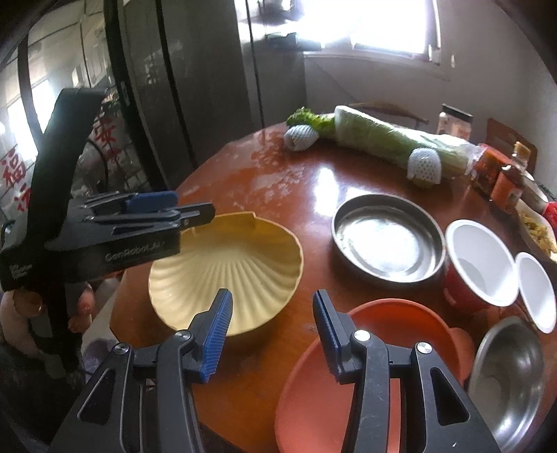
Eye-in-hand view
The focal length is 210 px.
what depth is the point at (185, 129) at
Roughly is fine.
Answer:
1038 millimetres.
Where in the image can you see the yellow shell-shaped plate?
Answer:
(226, 265)
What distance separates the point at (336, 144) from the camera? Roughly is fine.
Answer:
431 millimetres.
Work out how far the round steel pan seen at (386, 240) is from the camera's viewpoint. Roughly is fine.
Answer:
230 millimetres.
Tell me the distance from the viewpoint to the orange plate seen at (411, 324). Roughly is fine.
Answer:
140 millimetres.
